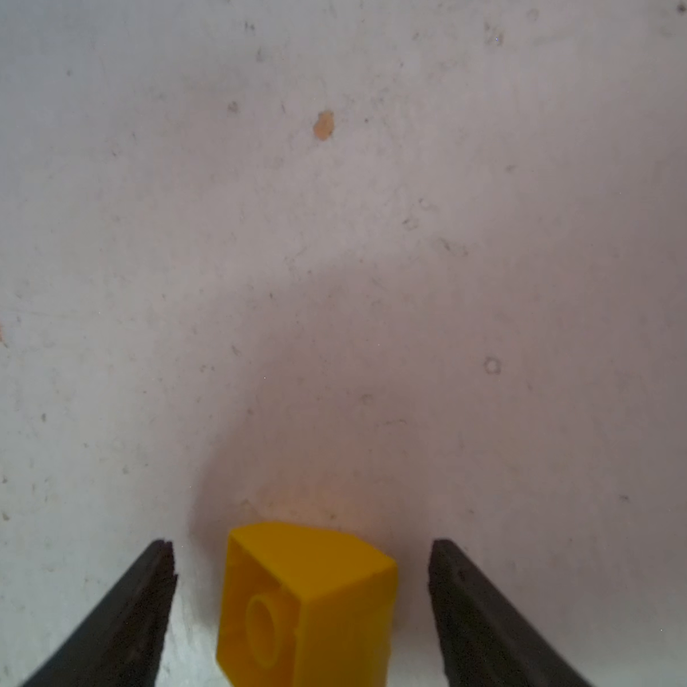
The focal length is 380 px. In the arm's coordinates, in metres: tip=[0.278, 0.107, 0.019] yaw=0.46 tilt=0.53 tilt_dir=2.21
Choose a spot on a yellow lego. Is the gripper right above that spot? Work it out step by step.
Yellow lego: at (308, 585)
Spot straight below the gripper: (291, 562)
Offset right in the picture ≈ 0.005 m
Offset up in the picture ≈ 0.003 m
Picture right, in the arm's axes = (cos(yaw), sin(yaw)) = (cos(0.46), sin(0.46)) = (0.896, 0.444)
Picture up, in the arm's axes = (-sin(yaw), cos(yaw)) = (-0.444, 0.896)
Move = offset right × picture right + offset up × picture up = 0.005 × (0.896, 0.444) + 0.003 × (-0.444, 0.896) = (0.003, 0.005) m
Goal = tip + move = (0.278, 0.107) + (0.003, 0.005) = (0.281, 0.112) m
Length of the move = √(0.003² + 0.005²) = 0.006 m
Lined up (within 0.02 m)? 0.006 < 0.02, so yes
